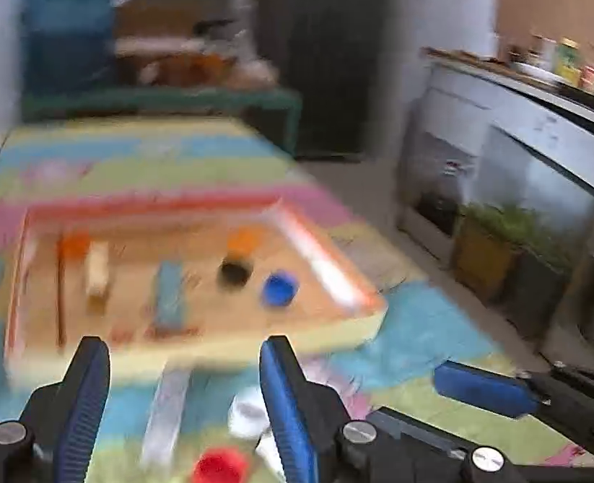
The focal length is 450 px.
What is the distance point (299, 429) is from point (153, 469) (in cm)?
20.1

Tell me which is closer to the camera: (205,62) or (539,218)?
(205,62)

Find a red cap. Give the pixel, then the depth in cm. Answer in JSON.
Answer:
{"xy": [219, 474], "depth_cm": 24.2}

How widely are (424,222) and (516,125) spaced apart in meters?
0.59

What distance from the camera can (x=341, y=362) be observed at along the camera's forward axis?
35.8 cm

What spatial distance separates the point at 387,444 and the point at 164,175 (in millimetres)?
613

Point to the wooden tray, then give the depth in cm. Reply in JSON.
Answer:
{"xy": [338, 328], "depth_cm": 35.7}

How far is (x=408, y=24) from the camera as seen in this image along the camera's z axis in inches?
89.21

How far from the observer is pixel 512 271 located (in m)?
1.37

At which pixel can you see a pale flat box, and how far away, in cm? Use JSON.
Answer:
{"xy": [168, 415], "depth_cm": 25.8}

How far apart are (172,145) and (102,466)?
0.63 m

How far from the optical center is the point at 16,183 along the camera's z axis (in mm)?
532

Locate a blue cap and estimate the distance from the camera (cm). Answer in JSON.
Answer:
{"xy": [280, 290], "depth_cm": 42.1}

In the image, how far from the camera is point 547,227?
1.46m

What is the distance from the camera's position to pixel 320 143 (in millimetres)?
2481

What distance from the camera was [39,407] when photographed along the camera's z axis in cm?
7.8

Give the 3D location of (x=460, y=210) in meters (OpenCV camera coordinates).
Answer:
(0.644, -0.114, 1.647)

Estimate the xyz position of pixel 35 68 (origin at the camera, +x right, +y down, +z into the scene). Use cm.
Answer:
(-67.6, -46.9, 96.3)

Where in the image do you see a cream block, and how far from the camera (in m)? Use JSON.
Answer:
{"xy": [97, 276], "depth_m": 0.351}

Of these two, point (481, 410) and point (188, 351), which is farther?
point (481, 410)

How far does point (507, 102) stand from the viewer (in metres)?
1.28

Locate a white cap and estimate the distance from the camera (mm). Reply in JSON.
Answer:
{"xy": [249, 411], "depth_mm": 286}

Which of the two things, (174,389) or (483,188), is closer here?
(174,389)
